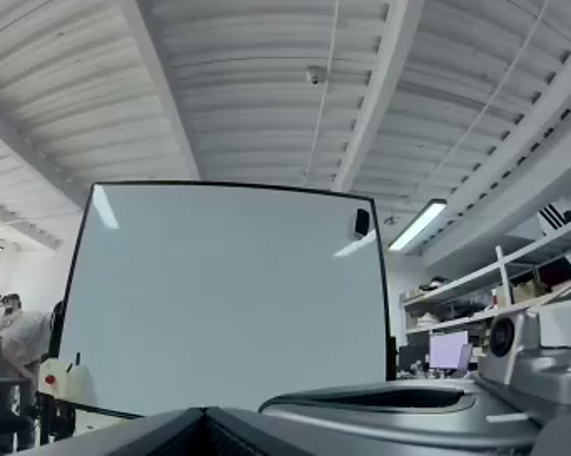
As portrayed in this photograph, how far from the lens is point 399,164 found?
2.784 meters

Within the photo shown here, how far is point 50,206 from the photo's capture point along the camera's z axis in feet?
8.675

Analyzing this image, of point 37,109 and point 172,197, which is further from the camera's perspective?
point 37,109

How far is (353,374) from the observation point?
0.776 metres

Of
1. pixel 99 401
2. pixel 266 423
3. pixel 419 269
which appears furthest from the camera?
pixel 419 269

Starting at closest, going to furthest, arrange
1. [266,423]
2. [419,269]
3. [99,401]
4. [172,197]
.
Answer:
[266,423] → [99,401] → [172,197] → [419,269]

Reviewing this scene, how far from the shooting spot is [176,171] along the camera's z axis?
8.570 ft

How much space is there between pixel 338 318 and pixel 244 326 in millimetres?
324

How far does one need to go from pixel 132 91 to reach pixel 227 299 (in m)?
1.882

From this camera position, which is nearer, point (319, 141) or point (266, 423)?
point (266, 423)

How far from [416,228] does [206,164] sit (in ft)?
9.825

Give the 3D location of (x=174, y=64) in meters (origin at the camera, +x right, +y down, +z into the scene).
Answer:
(-0.681, -1.203, 1.602)

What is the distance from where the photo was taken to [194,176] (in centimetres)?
254.8

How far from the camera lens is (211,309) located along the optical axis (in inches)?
29.77

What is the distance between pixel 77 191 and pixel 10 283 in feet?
7.444

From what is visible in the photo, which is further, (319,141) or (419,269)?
(419,269)

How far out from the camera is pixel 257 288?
83.1 centimetres

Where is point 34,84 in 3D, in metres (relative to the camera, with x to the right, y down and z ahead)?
(-1.802, -1.328, 1.313)

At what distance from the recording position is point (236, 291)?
31.75 inches

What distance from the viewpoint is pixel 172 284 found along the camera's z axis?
76.2 centimetres

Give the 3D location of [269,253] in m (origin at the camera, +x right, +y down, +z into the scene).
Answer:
(-0.054, 0.087, 0.901)

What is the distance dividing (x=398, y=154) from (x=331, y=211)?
1996mm

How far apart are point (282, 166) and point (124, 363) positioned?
2446mm
